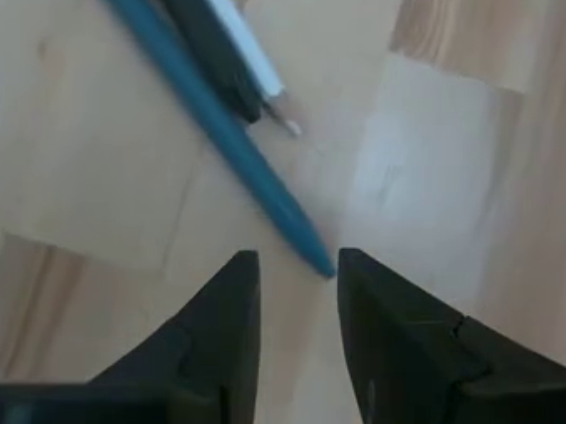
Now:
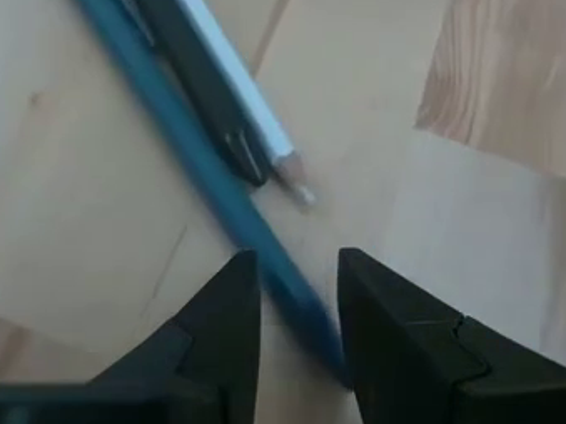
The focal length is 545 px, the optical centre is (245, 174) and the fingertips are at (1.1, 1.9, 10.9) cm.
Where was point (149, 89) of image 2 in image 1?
[142, 27]
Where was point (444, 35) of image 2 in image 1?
out of view
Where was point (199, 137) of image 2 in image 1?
[195, 75]
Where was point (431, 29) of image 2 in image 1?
out of view
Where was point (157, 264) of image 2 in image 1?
[174, 194]
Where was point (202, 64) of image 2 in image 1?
[194, 5]
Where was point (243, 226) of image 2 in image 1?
[242, 157]
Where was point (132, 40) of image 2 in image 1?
out of view
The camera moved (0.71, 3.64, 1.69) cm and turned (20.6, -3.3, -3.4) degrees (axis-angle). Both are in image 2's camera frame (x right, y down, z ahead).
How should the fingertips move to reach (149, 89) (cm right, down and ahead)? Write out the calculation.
In image 1: (142, 27)
Lens distortion: small
Corrected for the turn = (142, 27) rotated by (-20.6, 3.3, 3.4) degrees = (180, 222)
Shift in y = 222 − 89 = 133 px
Pixels from centre = 222 − 174 = 48 px
Depth = (focal length × move down − pixels from centre × move ahead) / shift = (545 × 3.64 − 48 × 1.69) / 133 = (1983.8 − 81.12) / 133 = 1902.68 / 133 = 14.3 cm
Right of the camera = (x − centre x) × depth / focal length = (149 − 245) × 14.3 / 545 = -2.5 cm
Down from the camera = (y − centre y) × depth / focal length = (89 − 174) × 14.3 / 545 = -2.2 cm
Offset = (right, down, depth) − fingertips = (-2.5, -2.2, 14.3) − (1.1, 1.9, 10.9) = (-3.6, -4.1, 3.4) cm
Would closing now pinch that exact spot? no
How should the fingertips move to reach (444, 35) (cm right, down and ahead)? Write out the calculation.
In image 1: out of view, so can't triangulate
Estimated depth ≈ 15.4 cm
Right of the camera = (x − centre x) × depth / focal length = (444 − 245) × 15.4 / 545 = 5.6 cm
Down from the camera = (y − centre y) × depth / focal length = (35 − 174) × 15.4 / 545 = -3.9 cm
Offset = (right, down, depth) − fingertips = (5.6, -3.9, 15.4) − (1.1, 1.9, 10.9) = (4.5, -5.8, 4.5) cm
Would closing now pinch that exact spot? no
